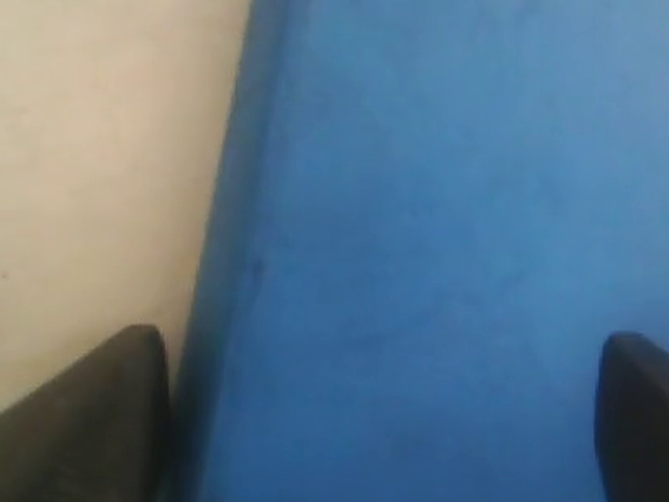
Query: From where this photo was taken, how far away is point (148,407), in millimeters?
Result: The camera sees point (148,407) at a depth of 113 mm.
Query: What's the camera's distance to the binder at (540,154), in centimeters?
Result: The range from the camera to the binder at (540,154) is 13.6 cm.
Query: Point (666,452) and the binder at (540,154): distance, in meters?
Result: The vector from point (666,452) to the binder at (540,154) has a length of 0.056 m.
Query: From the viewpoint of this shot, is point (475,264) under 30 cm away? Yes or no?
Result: yes
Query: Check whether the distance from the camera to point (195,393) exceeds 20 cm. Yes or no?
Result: no
